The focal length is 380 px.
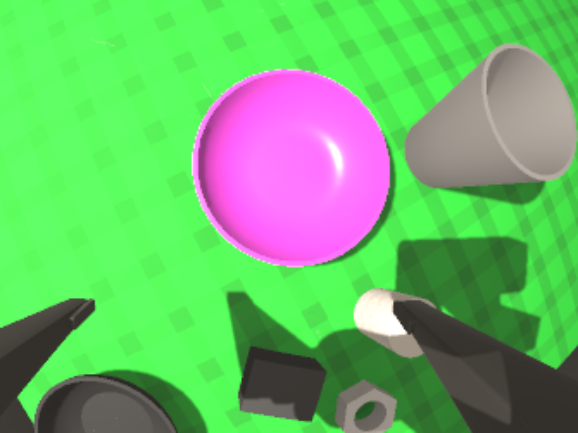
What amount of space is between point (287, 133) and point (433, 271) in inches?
6.05

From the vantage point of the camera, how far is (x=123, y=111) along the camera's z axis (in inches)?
9.60

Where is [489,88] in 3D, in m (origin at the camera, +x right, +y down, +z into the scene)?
(0.138, -0.085, 0.223)

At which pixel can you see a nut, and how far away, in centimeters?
[373, 420], 25.2 centimeters

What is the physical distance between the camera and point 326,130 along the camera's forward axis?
0.857 feet

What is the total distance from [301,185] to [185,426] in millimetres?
193

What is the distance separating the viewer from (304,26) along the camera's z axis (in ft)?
0.896

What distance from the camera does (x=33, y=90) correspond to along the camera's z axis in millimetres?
231

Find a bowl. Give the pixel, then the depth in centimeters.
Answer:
[290,168], 25.9 centimeters

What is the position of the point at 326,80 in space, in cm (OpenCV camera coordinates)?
(2.6, -8.9, 23.7)

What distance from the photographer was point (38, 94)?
232 mm

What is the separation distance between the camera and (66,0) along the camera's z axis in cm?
23.9

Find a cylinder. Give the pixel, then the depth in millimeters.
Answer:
(383, 323), 215 millimeters

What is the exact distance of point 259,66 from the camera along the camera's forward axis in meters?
0.264

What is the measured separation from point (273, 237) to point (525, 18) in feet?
1.215

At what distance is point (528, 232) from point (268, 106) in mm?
257

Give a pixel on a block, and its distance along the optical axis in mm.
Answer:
[280, 385], 221 mm

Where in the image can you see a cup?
(518, 116)

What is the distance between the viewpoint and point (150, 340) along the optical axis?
0.778ft
